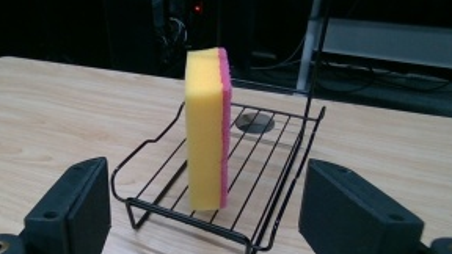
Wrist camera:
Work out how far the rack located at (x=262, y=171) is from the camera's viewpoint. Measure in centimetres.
36.6 centimetres.
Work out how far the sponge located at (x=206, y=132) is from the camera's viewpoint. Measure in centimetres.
23.0 centimetres.
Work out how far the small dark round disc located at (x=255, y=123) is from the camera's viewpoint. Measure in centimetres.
43.4 centimetres.
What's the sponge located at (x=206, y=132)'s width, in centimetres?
I'd say 2.9 centimetres.
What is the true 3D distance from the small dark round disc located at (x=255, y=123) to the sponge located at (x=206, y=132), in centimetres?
It's about 22.1 centimetres.
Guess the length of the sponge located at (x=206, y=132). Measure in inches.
close to 4.9 inches
